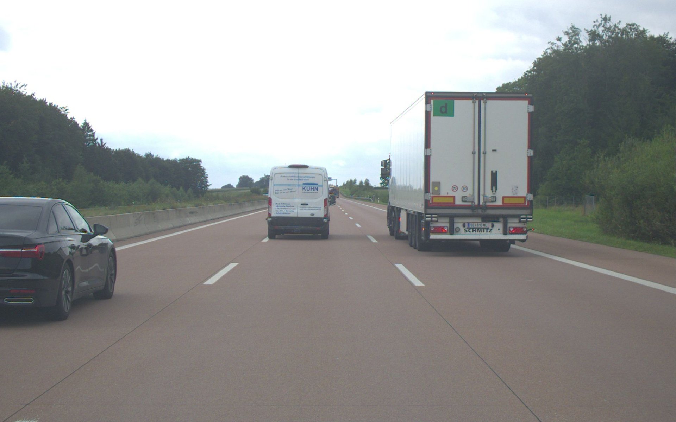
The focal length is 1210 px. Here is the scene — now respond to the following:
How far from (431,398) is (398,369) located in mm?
1479

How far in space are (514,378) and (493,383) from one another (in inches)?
12.6

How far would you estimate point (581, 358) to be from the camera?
37.0 ft

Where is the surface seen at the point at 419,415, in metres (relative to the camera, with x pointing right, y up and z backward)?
(0.58, -1.44, -8.39)

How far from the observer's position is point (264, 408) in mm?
8559

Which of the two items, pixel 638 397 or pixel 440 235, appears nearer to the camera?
pixel 638 397

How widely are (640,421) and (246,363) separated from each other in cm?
390

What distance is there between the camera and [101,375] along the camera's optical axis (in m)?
10.1

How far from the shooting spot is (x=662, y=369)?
1054 centimetres

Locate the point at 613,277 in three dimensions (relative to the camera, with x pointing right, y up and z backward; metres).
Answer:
(5.07, -1.29, -21.99)

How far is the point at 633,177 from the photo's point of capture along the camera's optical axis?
46.8 meters

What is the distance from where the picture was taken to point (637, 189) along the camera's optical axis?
153 feet

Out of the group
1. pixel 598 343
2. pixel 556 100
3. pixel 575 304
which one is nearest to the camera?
pixel 598 343

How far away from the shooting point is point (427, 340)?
493 inches

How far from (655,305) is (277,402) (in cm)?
928

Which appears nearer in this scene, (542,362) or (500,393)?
(500,393)

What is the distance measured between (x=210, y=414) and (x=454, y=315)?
7136 mm

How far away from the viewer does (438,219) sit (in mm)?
30112

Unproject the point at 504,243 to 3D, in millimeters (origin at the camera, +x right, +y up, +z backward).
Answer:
(4331, -929, -30995)

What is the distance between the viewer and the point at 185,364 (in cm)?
1063

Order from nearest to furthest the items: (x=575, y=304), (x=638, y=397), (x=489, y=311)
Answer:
(x=638, y=397)
(x=489, y=311)
(x=575, y=304)

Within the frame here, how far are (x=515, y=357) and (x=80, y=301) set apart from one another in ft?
19.3

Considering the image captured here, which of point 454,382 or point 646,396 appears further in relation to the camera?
point 454,382
